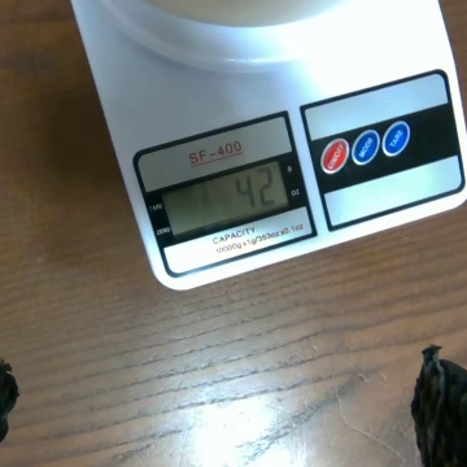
hand-frame displacement to the scale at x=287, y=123: 3.0 cm to the right, then 3.6 cm up, then 10.8 cm forward
